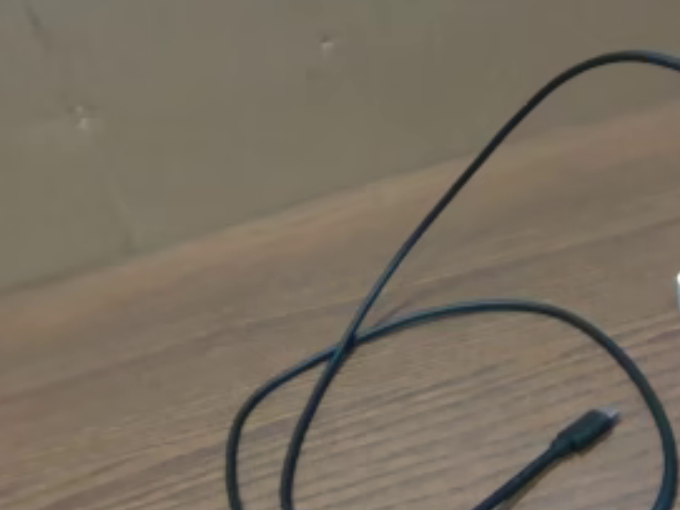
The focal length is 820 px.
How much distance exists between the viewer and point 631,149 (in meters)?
0.559

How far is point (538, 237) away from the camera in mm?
496

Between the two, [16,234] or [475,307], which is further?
[16,234]

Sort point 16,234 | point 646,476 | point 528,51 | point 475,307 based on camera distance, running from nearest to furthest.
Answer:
point 646,476, point 475,307, point 528,51, point 16,234

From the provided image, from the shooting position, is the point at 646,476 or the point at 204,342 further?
the point at 204,342

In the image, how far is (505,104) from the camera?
0.616 metres

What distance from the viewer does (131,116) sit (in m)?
0.602

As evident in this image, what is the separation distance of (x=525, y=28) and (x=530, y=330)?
0.266 m

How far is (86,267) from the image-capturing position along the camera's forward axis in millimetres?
650

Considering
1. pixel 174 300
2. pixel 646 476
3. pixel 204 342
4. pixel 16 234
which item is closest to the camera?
pixel 646 476

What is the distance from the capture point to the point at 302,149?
2.036 ft

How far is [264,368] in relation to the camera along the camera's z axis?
1.497 feet

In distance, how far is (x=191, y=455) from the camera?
1.337ft

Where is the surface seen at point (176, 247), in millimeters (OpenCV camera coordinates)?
(-128, -6, 632)

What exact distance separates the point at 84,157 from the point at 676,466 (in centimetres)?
46.3

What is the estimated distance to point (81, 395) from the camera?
48.4 cm

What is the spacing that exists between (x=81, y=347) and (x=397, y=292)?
0.711 ft

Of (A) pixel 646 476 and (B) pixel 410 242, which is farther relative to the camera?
(B) pixel 410 242

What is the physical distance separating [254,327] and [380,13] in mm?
245

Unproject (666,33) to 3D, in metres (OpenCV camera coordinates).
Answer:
(0.234, -0.159, 0.600)

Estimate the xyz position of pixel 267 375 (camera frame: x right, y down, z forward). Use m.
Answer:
(-0.041, 0.066, 0.448)

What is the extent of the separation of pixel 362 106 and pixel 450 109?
66mm

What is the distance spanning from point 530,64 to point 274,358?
30.0 cm
